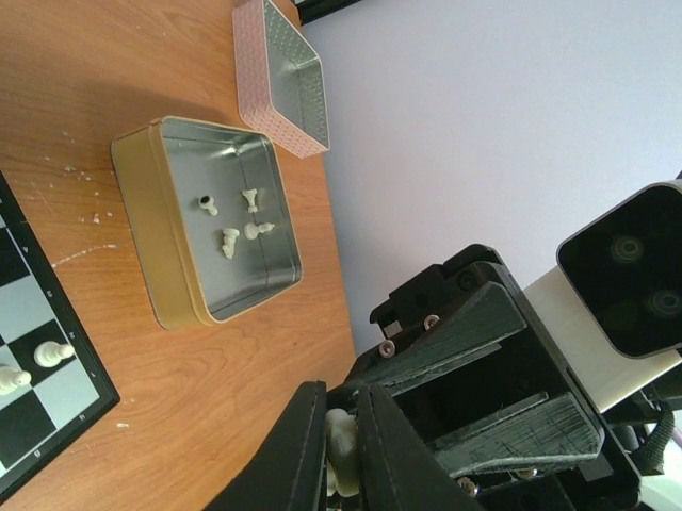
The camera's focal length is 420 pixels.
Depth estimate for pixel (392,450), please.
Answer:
6.1 cm
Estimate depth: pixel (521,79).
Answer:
69.8 cm
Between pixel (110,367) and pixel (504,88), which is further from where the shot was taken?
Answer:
pixel (504,88)
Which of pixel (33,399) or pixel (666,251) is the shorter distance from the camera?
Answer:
pixel (666,251)
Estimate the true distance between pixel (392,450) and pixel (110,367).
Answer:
32.0 cm
